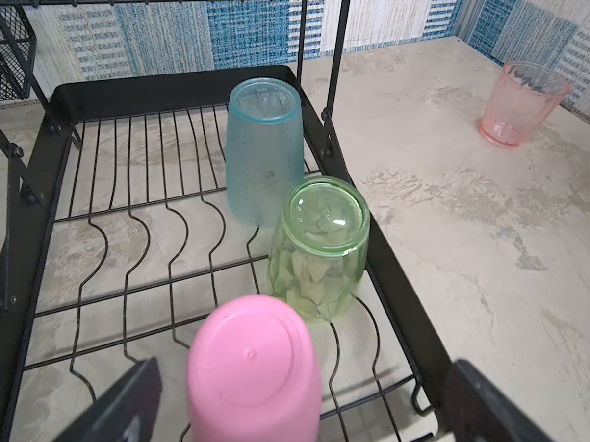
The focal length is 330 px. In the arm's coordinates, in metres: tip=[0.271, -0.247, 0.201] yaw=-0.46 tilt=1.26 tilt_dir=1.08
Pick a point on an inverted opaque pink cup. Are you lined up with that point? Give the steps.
Inverted opaque pink cup: pixel (252, 395)
Going straight down, the gripper lands at: (285, 435)
Offset right in the picture ≈ -0.015 m
Offset up in the picture ≈ 0.013 m
Picture right, in the arm's axes = (cos(yaw), sin(yaw)) = (cos(-0.46), sin(-0.46)) = (0.896, -0.444)
Picture up, in the arm's axes = (-sin(yaw), cos(yaw)) = (0.444, 0.896)
Move = offset right × picture right + offset up × picture up = -0.015 × (0.896, -0.444) + 0.013 × (0.444, 0.896) = (-0.008, 0.018) m
Goal = tip + move = (0.271, -0.247) + (-0.008, 0.018) = (0.263, -0.229) m
Length of the move = √((-0.008)² + 0.018²) = 0.01970 m
Lined up (within 0.02 m)? 0.01970 < 0.02, so yes
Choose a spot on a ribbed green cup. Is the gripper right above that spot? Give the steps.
Ribbed green cup: pixel (320, 253)
Going straight down, the gripper lands at: (285, 435)
Offset right in the picture ≈ 0.021 m
Offset up in the picture ≈ 0.095 m
Picture right, in the arm's axes = (cos(yaw), sin(yaw)) = (cos(-0.46), sin(-0.46)) = (0.896, -0.444)
Picture up, in the arm's axes = (-sin(yaw), cos(yaw)) = (0.444, 0.896)
Move = offset right × picture right + offset up × picture up = 0.021 × (0.896, -0.444) + 0.095 × (0.444, 0.896) = (0.061, 0.076) m
Goal = tip + move = (0.271, -0.247) + (0.061, 0.076) = (0.332, -0.171) m
Length of the move = √(0.061² + 0.076²) = 0.097 m
Lined up (within 0.02 m)? 0.097 ≥ 0.02, so no
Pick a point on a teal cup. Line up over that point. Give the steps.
Teal cup: pixel (265, 150)
Going straight down, the gripper lands at: (285, 435)
Offset right in the picture ≈ -0.021 m
Offset up in the picture ≈ 0.180 m
Picture right, in the arm's axes = (cos(yaw), sin(yaw)) = (cos(-0.46), sin(-0.46)) = (0.896, -0.444)
Picture up, in the arm's axes = (-sin(yaw), cos(yaw)) = (0.444, 0.896)
Move = offset right × picture right + offset up × picture up = -0.021 × (0.896, -0.444) + 0.180 × (0.444, 0.896) = (0.061, 0.171) m
Goal = tip + move = (0.271, -0.247) + (0.061, 0.171) = (0.332, -0.076) m
Length of the move = √(0.061² + 0.171²) = 0.182 m
Lined up before the move (within 0.02 m)? 0.182 ≥ 0.02, so no
